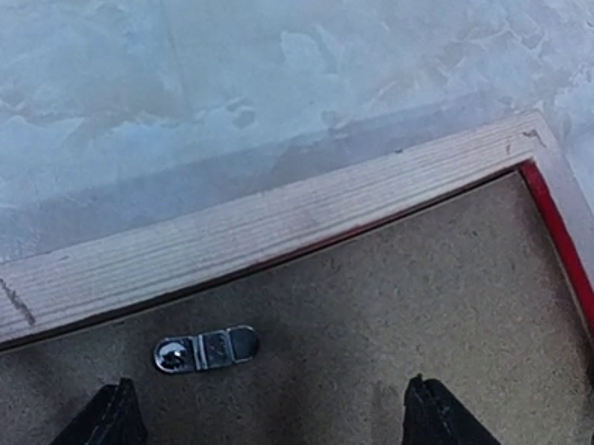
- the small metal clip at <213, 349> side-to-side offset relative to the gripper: left 0.5 inches
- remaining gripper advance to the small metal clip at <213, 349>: 0.8 inches
